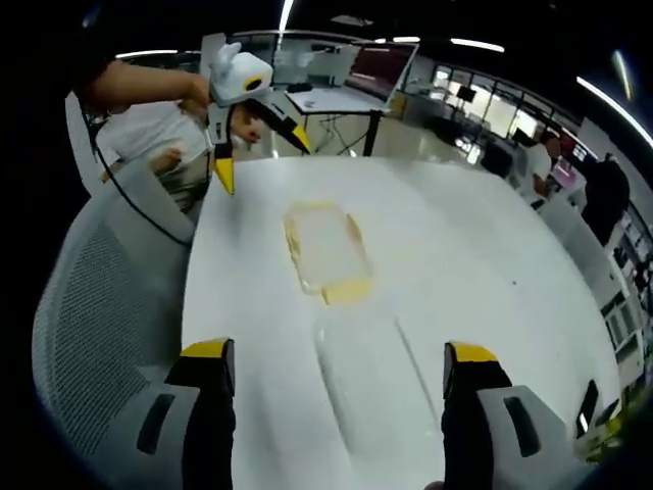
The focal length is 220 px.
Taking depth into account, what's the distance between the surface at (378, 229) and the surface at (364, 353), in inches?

8.8 in.

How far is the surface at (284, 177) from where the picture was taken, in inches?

18.4 in.

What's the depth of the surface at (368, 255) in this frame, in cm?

33.8 cm.

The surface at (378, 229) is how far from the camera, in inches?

15.1 in.

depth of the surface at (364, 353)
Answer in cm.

23.3 cm.

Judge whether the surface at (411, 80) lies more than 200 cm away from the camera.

Yes.

